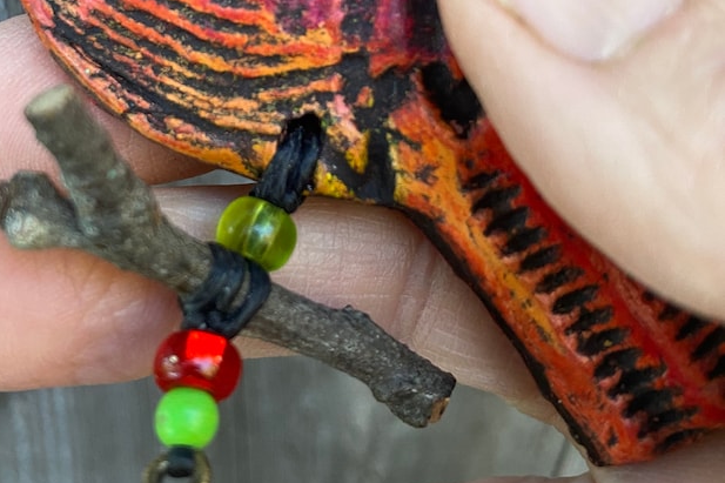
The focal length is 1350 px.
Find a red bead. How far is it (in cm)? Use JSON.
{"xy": [197, 363], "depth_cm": 10.3}
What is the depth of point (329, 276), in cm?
13.4
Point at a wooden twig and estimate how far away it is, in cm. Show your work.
Position in the image: (185, 257)
Edges: (20, 172), (445, 403)
Size in the image = √((445 - 20)² + (403 - 172)²) = 484 px
Physical size ≈ 3.7 cm
Depth = focal length · physical size / size in the image = 1350 · 3.7 / 484 = 10.3 cm
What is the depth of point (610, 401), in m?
0.11
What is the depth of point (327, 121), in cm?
10.8
